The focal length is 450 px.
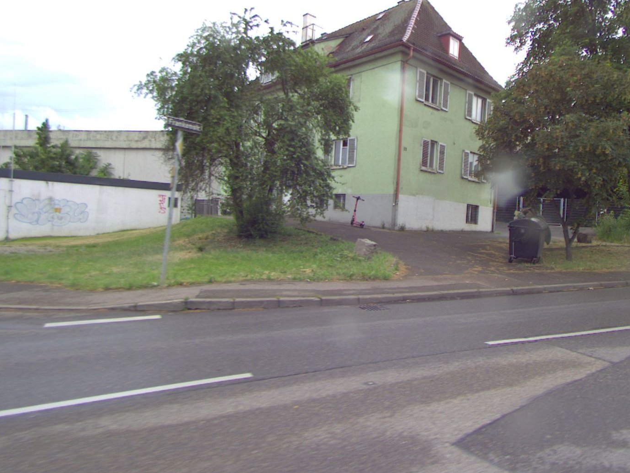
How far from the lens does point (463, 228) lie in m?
22.4

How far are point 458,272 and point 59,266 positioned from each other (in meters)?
9.61

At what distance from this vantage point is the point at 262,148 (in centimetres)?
1364

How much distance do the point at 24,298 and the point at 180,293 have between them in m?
2.54

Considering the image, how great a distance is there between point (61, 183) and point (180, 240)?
13.2 metres

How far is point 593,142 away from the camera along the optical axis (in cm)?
1161

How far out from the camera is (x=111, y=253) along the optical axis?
46.3 ft

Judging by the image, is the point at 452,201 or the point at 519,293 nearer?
the point at 519,293

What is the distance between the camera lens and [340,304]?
846 centimetres

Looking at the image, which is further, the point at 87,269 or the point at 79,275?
the point at 87,269

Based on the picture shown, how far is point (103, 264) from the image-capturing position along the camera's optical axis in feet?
36.9

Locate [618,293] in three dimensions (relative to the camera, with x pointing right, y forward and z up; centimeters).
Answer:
(688, 971, -125)

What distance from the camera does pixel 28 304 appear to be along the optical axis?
786cm

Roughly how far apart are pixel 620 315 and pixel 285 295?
228 inches

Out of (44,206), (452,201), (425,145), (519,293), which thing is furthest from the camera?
(44,206)

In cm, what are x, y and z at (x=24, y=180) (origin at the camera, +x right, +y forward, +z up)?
(-1508, 2498, 282)

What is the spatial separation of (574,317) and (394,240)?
874cm

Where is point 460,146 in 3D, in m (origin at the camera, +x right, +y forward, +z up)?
(7.27, 21.97, 4.31)

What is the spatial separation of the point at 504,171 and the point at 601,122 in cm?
490

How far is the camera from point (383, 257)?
40.6 feet

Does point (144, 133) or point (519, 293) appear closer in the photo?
point (519, 293)

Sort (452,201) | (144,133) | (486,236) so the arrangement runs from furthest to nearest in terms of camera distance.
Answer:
(144,133) > (452,201) > (486,236)

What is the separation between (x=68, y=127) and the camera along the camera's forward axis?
51.3 m
